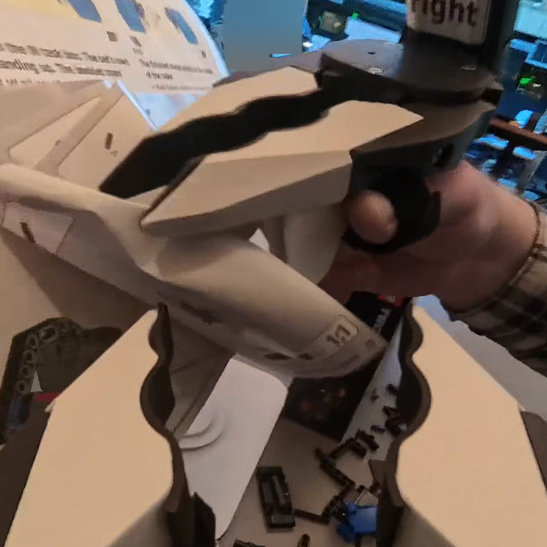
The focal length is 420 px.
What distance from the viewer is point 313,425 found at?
0.419 m

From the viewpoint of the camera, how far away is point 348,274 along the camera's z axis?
0.716 ft

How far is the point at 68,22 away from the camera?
0.782ft

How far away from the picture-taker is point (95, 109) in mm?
191

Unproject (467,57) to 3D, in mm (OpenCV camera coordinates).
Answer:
(84, -89, 200)

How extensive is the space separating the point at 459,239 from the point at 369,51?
0.093 meters

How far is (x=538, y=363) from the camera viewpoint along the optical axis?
28.8 centimetres

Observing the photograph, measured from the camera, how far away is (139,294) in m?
0.151

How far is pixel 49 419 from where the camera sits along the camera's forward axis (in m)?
0.084

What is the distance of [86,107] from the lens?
18.8 centimetres

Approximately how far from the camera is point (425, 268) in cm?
22.7

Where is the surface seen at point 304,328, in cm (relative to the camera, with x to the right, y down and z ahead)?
(1.1, 1.9, 13.8)

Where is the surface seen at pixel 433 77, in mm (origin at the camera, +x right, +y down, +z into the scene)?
(62, -72, 177)
